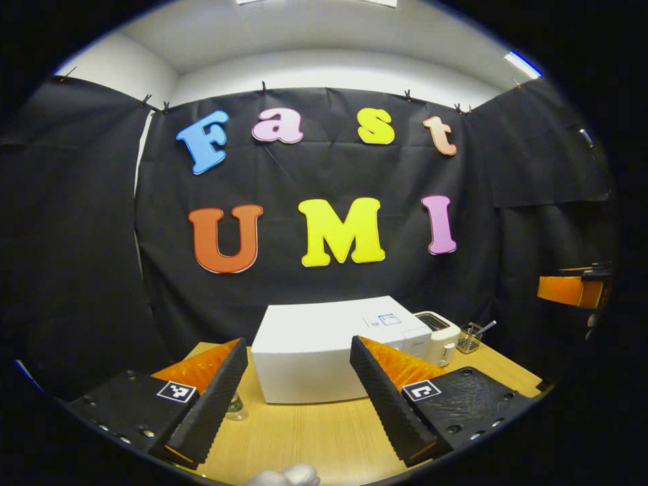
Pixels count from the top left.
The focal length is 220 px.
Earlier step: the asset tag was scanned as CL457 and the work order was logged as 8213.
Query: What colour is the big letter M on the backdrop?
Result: The letter M is yellow.
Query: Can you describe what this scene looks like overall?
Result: A gripper with two fingers reaches over a wooden table that holds a large white box-shaped object and a few smaller items. Behind the table hangs a dark cloth backdrop with big colourful letters on it.
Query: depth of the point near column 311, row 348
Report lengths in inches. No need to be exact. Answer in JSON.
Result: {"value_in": 15}
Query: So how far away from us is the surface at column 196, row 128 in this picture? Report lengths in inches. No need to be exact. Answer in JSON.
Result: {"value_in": 28}
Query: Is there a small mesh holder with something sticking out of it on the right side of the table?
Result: Yes, there is.
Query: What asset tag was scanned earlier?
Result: The asset tag scanned earlier was CL457.
